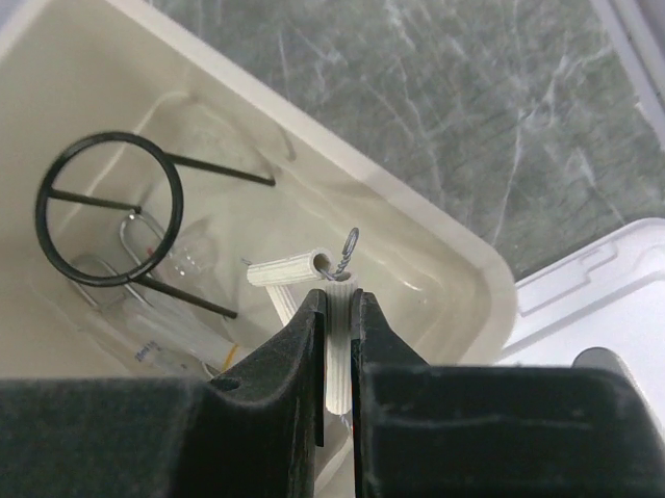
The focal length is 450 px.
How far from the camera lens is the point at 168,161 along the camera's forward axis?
23.6 centimetres

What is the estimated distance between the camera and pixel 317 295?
0.144m

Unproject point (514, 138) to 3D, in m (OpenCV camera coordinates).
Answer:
(0.140, -0.085, 0.336)

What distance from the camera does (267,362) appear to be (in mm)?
90

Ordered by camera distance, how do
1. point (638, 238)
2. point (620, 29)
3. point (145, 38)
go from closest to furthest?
point (145, 38)
point (638, 238)
point (620, 29)

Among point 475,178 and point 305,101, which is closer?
point 475,178

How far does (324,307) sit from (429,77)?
0.892ft

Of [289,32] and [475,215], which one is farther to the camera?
[289,32]

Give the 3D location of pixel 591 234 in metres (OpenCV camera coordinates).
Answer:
(0.192, -0.011, 0.320)

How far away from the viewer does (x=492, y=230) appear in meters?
0.330

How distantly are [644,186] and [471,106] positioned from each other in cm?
14.1

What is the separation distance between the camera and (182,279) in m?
0.357

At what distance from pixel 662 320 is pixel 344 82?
11.46 inches

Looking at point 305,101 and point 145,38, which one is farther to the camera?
point 305,101

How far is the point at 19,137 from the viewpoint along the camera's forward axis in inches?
10.61

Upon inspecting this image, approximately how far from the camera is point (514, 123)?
1.107 ft

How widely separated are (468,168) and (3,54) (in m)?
0.290

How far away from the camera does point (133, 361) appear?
0.326 m

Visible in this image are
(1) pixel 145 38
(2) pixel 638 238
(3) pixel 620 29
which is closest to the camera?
(1) pixel 145 38

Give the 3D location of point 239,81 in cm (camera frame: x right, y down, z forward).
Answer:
(-4.3, -7.9, 21.5)

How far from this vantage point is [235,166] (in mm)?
364

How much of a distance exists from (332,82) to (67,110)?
0.187 metres

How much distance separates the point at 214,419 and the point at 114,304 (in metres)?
0.351
